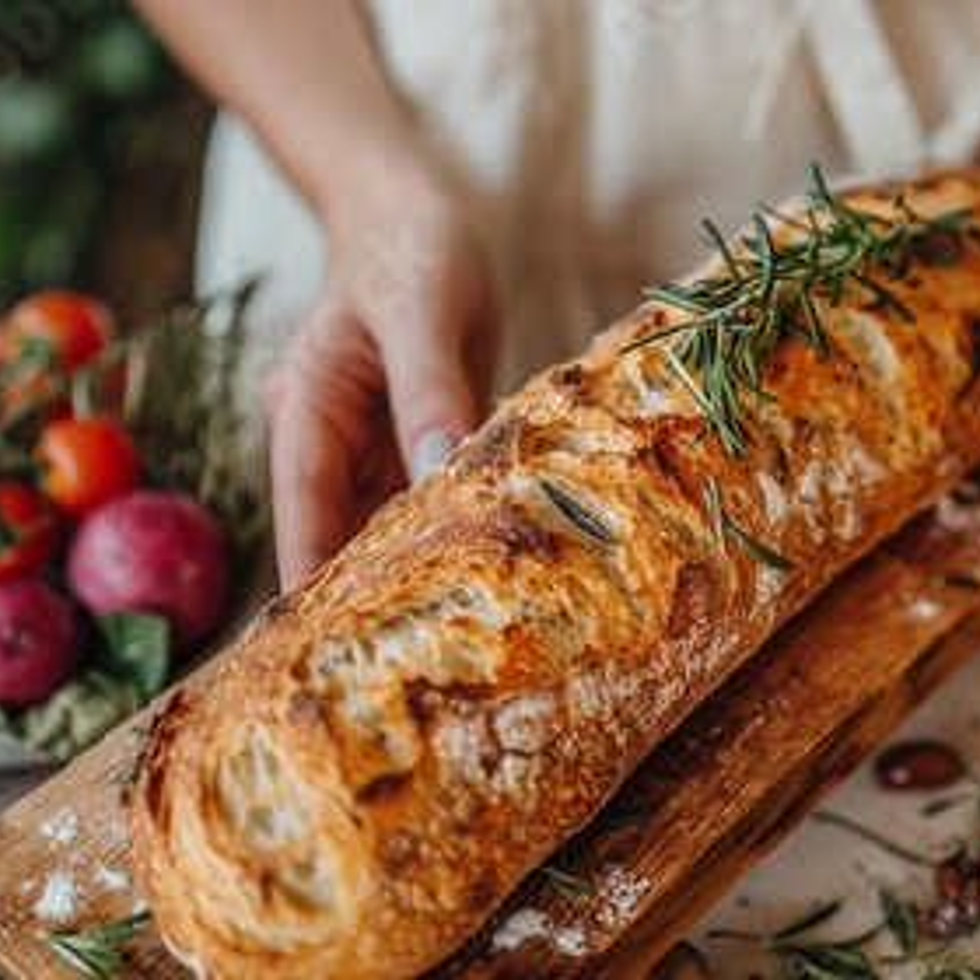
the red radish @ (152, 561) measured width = 0.042 metres
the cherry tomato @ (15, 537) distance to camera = 0.653 metres
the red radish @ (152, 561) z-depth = 0.648 metres
